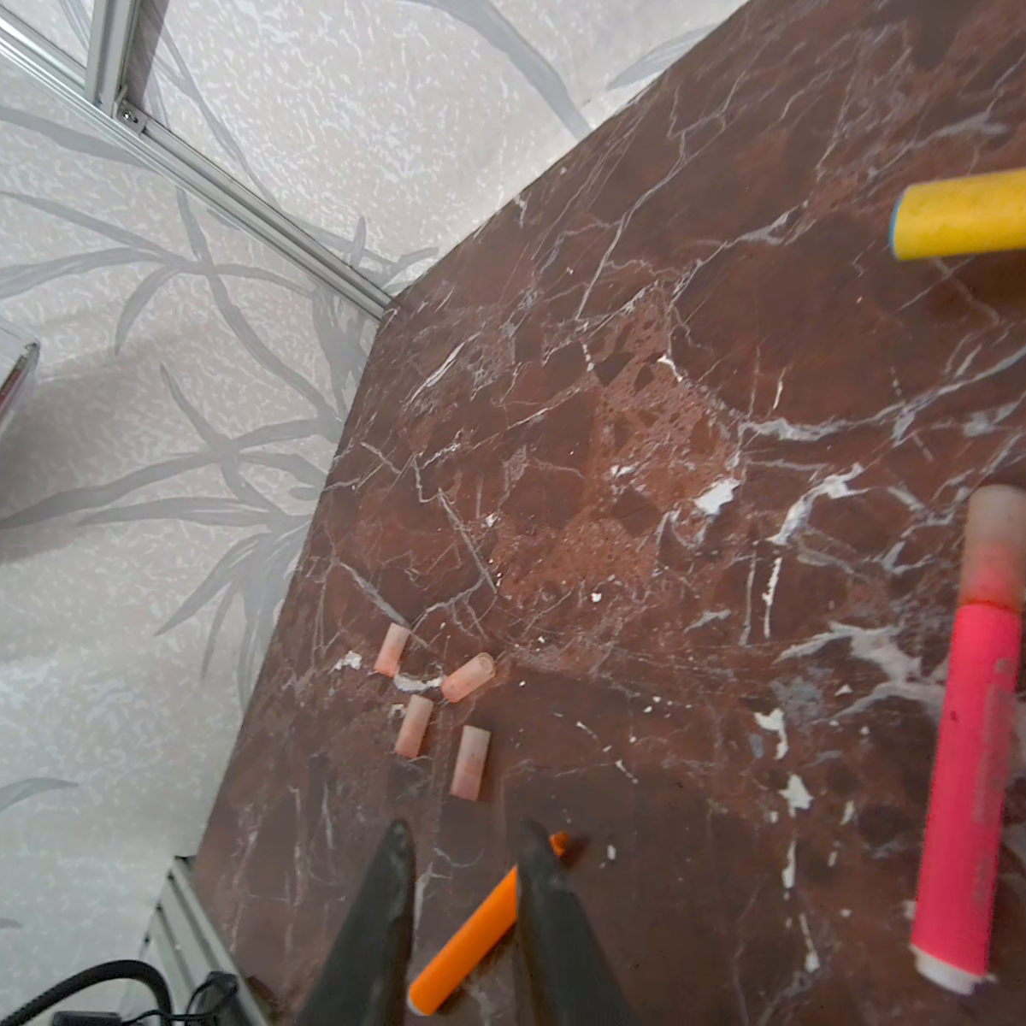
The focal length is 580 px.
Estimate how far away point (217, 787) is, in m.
0.697
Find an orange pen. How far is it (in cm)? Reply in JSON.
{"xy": [492, 921], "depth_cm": 27.3}
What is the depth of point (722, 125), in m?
0.381
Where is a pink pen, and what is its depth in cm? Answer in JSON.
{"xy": [976, 717], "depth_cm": 16.7}
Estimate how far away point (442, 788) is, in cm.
35.2
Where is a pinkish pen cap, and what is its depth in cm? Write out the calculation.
Location: (993, 579)
Edge pixels: (990, 604), (1004, 485)
Size in the image = √((1004 − 990)² + (604 − 485)²) = 120 px
Real size ≈ 3.6 cm
Distance from the camera = focal length × real size / size in the image = 580 × 3.6 / 120 = 17.4 cm
